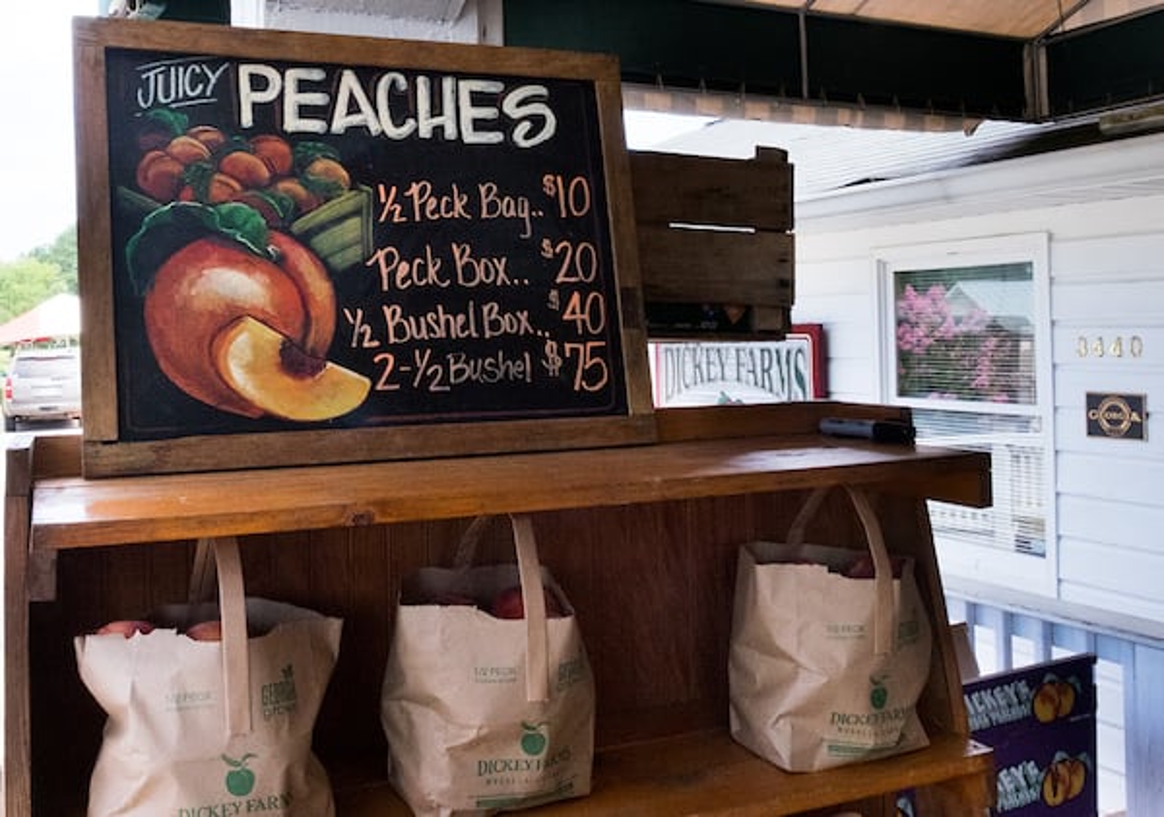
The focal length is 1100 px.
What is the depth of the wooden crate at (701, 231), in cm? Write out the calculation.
Edge pixels: (711, 156), (711, 339)
True size: about 25.1 cm
Size in pixels = 339 - 156 = 183 px
Distance from the camera = focal length * true size / size in pixels = 1100 * 25.1 / 183 = 150.9 cm
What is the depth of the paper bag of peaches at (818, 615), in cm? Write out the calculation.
Edge pixels: (825, 490), (825, 770)
True size: about 31.4 cm
Size in pixels = 770 - 490 = 280 px
Distance from the camera = focal length * true size / size in pixels = 1100 * 31.4 / 280 = 123.4 cm
